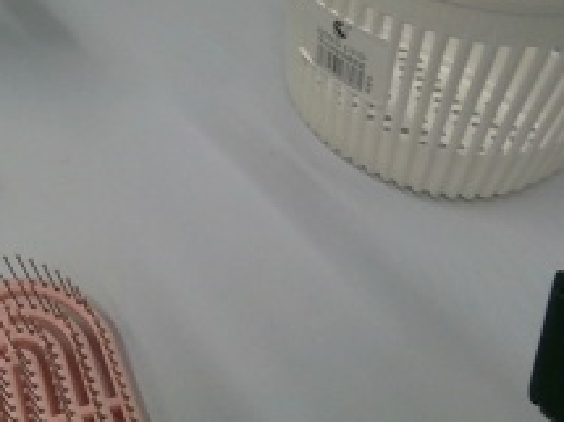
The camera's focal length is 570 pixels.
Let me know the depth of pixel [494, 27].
19.6 centimeters

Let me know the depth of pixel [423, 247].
25.0 centimeters

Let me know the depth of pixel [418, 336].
22.3 centimeters

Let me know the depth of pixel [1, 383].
18.7 centimeters

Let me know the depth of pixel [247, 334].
22.0 centimeters

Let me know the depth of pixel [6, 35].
34.9 centimeters

